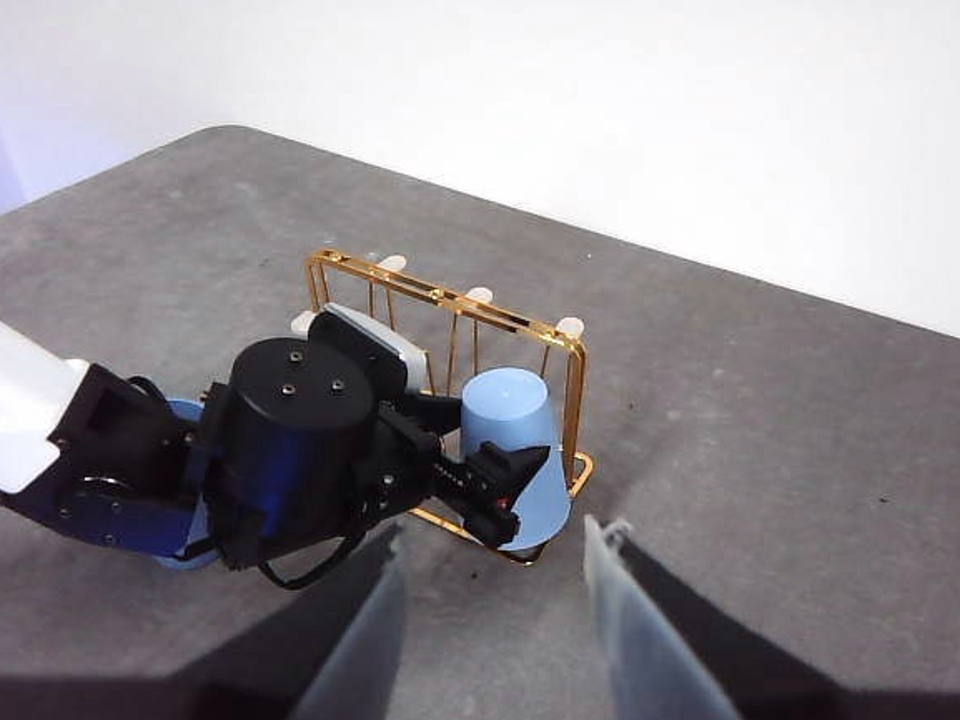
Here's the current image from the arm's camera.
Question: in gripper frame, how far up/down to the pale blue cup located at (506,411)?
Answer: 105 mm down

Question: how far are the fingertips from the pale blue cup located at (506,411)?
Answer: 344 mm

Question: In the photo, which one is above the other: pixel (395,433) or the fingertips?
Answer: pixel (395,433)

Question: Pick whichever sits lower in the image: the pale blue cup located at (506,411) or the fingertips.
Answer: the fingertips

